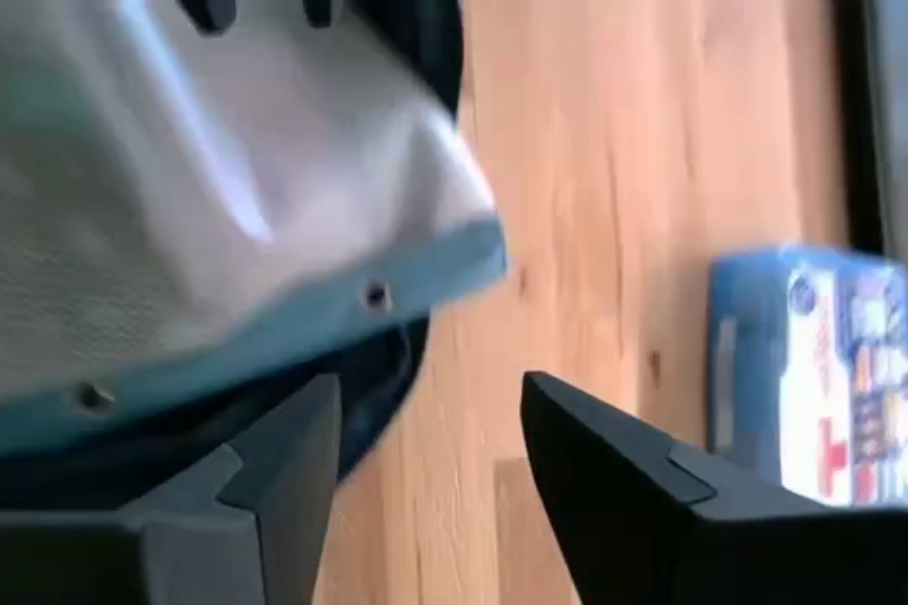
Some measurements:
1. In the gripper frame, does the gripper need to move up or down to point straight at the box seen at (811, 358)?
down
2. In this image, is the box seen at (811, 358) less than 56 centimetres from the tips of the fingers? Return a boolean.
true
